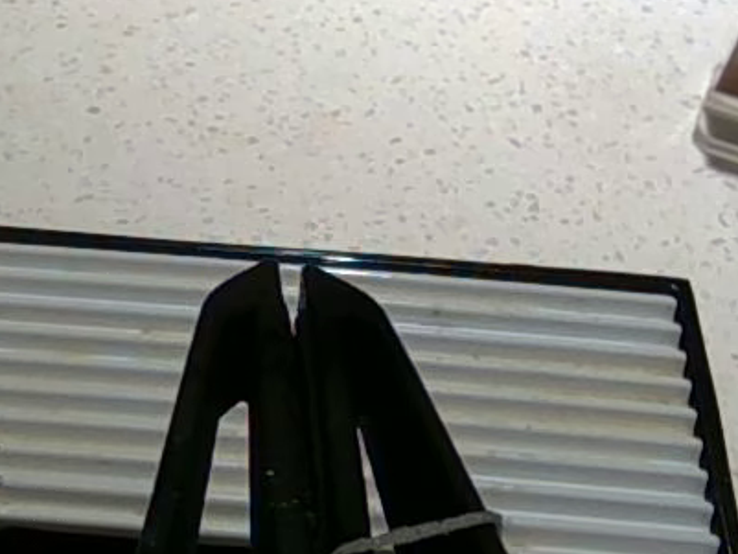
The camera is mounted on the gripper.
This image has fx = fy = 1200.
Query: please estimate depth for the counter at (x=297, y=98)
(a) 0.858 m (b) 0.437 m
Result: (b) 0.437 m
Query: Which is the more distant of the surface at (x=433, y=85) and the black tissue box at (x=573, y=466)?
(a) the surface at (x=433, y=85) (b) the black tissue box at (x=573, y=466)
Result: (a) the surface at (x=433, y=85)
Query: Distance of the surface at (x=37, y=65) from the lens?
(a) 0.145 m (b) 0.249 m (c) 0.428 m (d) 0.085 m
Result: (c) 0.428 m
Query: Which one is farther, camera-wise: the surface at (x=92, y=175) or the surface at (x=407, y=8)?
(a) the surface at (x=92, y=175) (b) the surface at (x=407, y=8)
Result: (b) the surface at (x=407, y=8)
